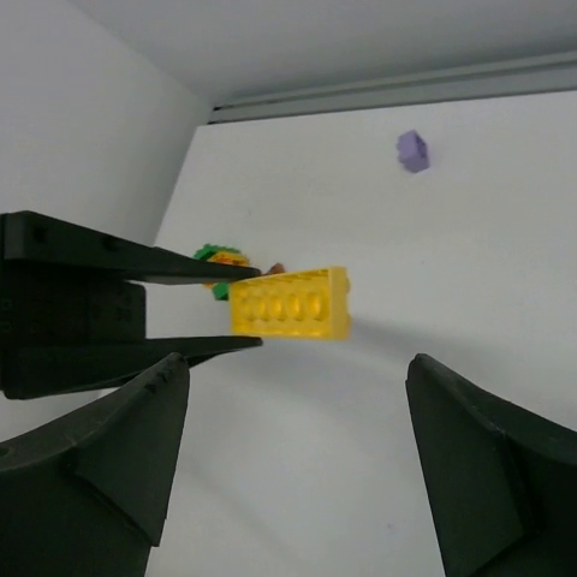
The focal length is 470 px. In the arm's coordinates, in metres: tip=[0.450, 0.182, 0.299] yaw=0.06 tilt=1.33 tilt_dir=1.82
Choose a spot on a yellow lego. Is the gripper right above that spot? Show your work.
Yellow lego: at (293, 305)
Spot straight below the gripper: (539, 443)
Offset right in the image ≈ -0.039 m
Offset up in the image ≈ 0.045 m
Image right, in the arm's axes = (cos(yaw), sin(yaw)) = (cos(0.06), sin(0.06)) = (0.998, 0.060)
Image up, in the arm's axes = (-sin(yaw), cos(yaw)) = (-0.060, 0.998)
Move = offset right × image right + offset up × image up = -0.039 × (0.998, 0.060) + 0.045 × (-0.060, 0.998) = (-0.042, 0.043) m
Goal = tip + move = (0.450, 0.182) + (-0.042, 0.043) = (0.408, 0.225) m
Distance to move = √((-0.042)² + 0.043²) = 0.060 m
Lined up (within 0.02 m)? 0.060 ≥ 0.02, so no
